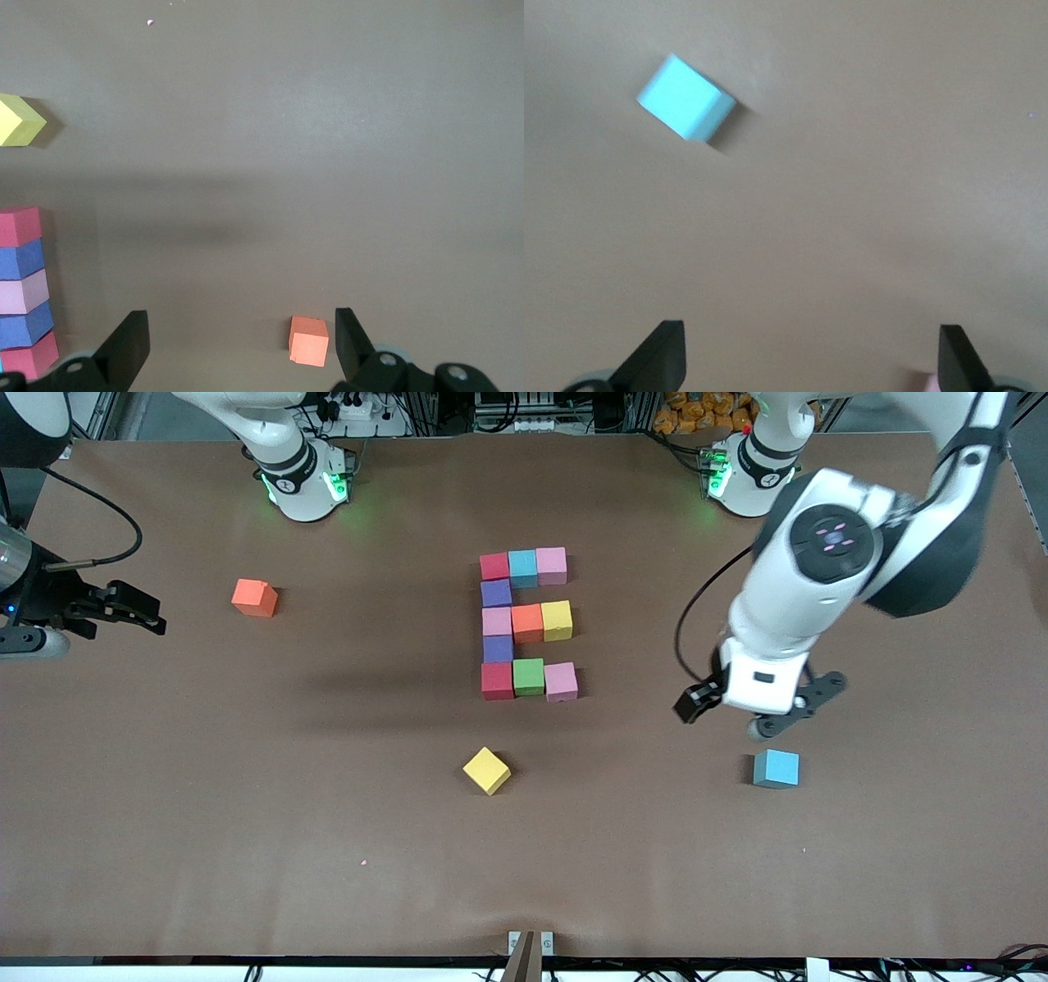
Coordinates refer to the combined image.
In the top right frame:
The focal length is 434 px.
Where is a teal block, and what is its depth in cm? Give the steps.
Pixel: (686, 99)
Edge pixels: (667, 126), (704, 77)
Apparent size = √((704 − 667)² + (126 − 77)²) = 61 px
Physical size ≈ 6.1 cm
Depth = focal length × physical size / apparent size = 434 × 6.1 / 61 = 43.4 cm
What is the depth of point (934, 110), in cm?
48.0
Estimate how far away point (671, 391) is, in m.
0.140
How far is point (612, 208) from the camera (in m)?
0.489
